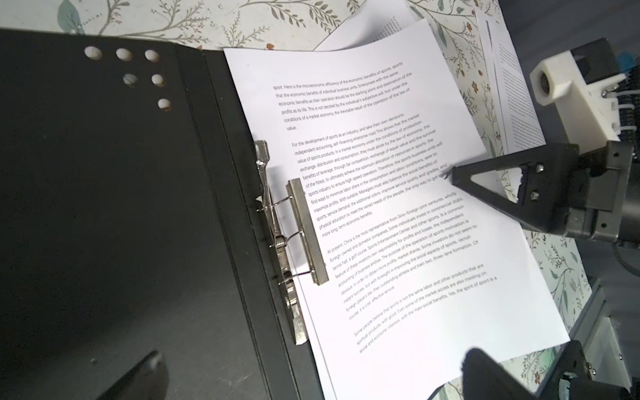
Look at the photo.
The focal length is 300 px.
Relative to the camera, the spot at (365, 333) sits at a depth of 0.24m.
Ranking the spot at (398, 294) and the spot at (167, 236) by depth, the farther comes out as the spot at (398, 294).
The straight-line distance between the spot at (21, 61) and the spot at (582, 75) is 0.37m.
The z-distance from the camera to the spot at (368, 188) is 0.27m.
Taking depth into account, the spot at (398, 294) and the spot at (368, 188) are 0.09m apart.
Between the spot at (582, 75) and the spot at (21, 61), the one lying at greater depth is the spot at (582, 75).
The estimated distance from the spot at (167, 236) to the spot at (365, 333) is 0.16m.
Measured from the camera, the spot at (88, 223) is 0.15m away.
